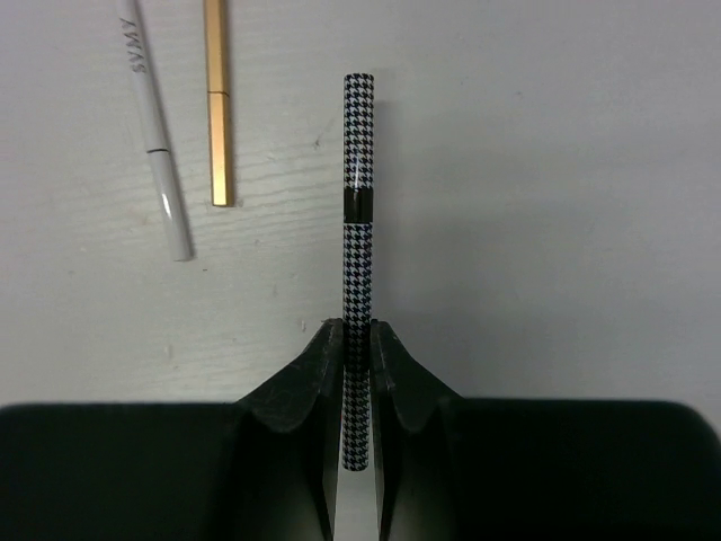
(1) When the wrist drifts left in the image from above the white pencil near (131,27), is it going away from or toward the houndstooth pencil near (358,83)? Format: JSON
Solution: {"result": "away from"}
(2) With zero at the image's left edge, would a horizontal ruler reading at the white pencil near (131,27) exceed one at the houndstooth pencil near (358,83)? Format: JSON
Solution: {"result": "no"}
